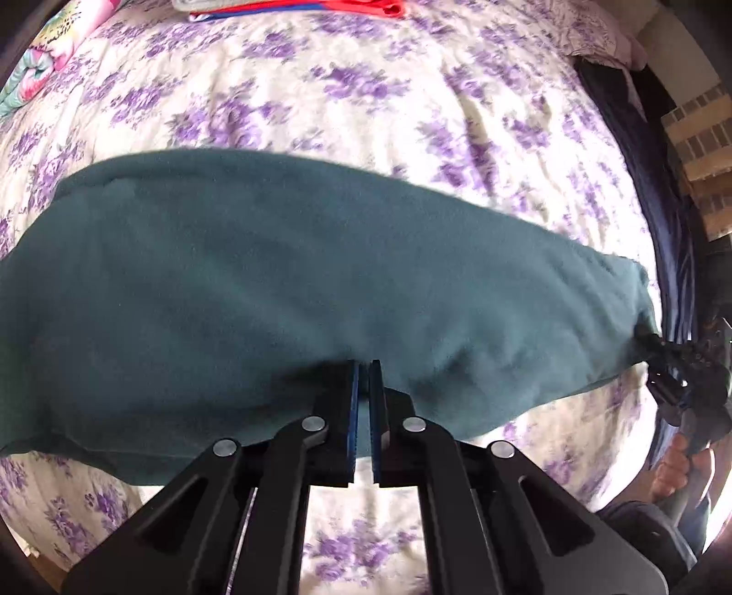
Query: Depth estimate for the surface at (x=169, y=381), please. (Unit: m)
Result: Around 0.112 m
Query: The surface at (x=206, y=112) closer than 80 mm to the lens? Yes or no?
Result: No
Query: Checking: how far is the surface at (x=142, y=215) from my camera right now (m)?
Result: Around 0.113 m
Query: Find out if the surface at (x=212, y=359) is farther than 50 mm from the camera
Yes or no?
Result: Yes
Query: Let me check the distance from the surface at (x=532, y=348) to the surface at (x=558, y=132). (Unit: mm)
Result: Around 248 mm
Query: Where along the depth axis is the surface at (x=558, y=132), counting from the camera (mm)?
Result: Around 210 mm
